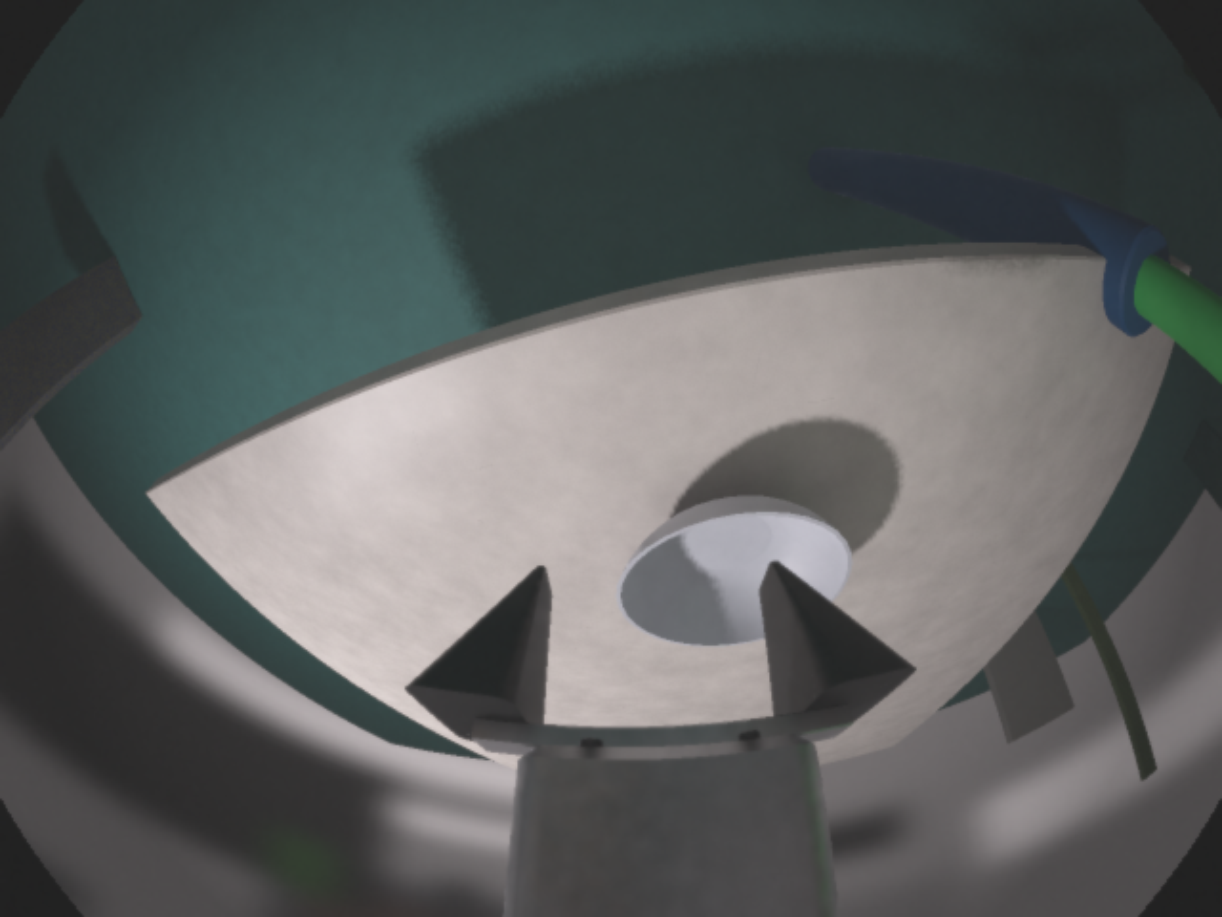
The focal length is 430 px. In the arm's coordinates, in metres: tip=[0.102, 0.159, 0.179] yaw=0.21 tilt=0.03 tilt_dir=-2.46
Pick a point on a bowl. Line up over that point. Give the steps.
Bowl: pixel (726, 568)
Going straight down, the gripper lands at: (648, 369)
Error right in the image ~ 0.067 m
Error up in the image ~ -0.167 m
Image right, in the arm's axes = (cos(yaw), sin(yaw)) = (cos(0.21), sin(0.21)) = (0.978, 0.208)
Image up, in the arm's axes = (-sin(yaw), cos(yaw)) = (-0.208, 0.978)
Move = error right * image right + error up * image up = 0.067 * (0.978, 0.208) + (-0.167) * (-0.208, 0.978) = (0.100, -0.149) m
New position = tip + move = (0.102, 0.159) + (0.100, -0.149) = (0.202, 0.010) m
Length of the move = sqrt(0.100**2 + (-0.149)**2) = 0.179 m
Lined up already (within 0.02 m)? 0.179 >= 0.02, so no
